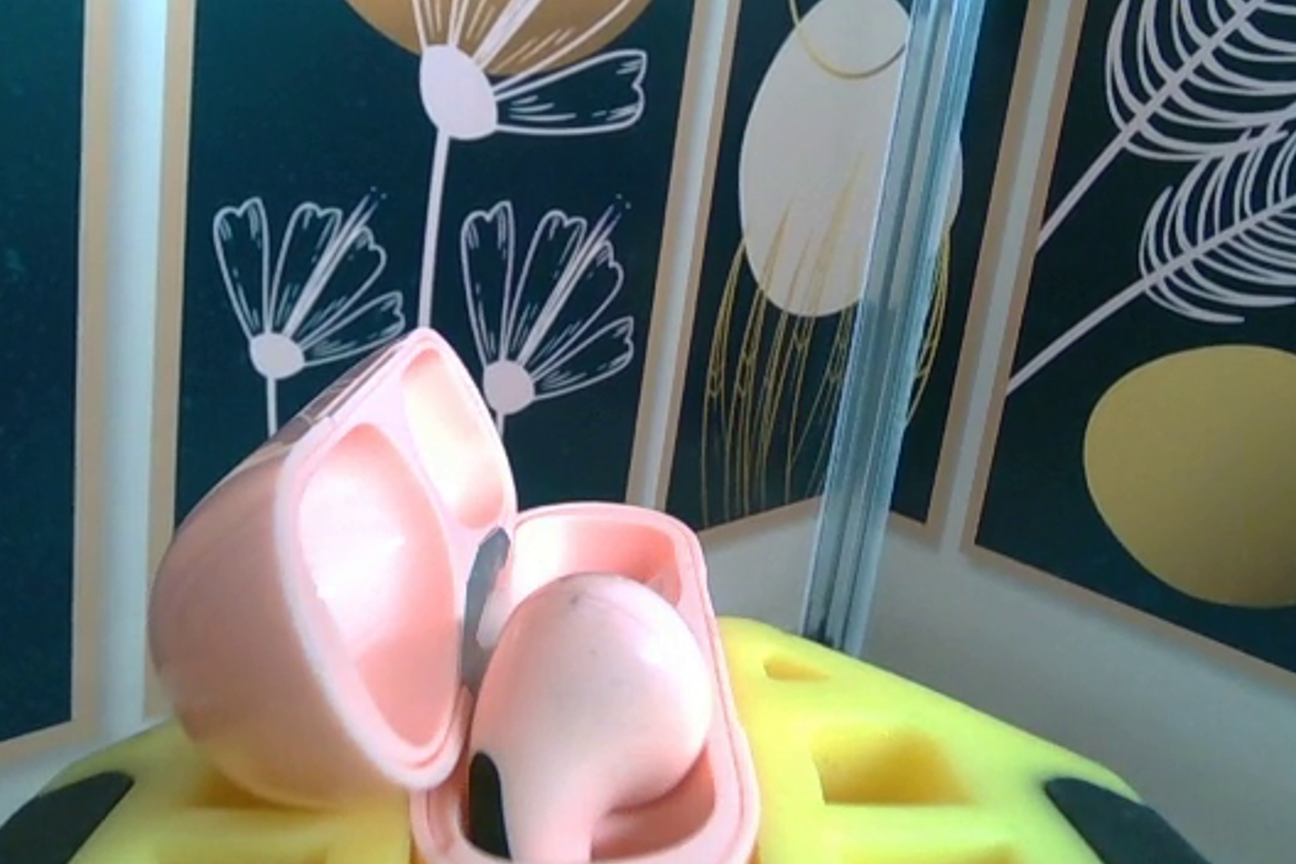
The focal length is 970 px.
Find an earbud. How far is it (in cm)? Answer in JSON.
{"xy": [595, 695], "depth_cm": 5.9}
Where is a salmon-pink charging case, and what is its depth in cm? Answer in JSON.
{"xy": [312, 590], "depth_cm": 5.7}
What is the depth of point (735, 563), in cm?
77.3
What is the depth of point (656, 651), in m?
0.060
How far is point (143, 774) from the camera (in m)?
0.068
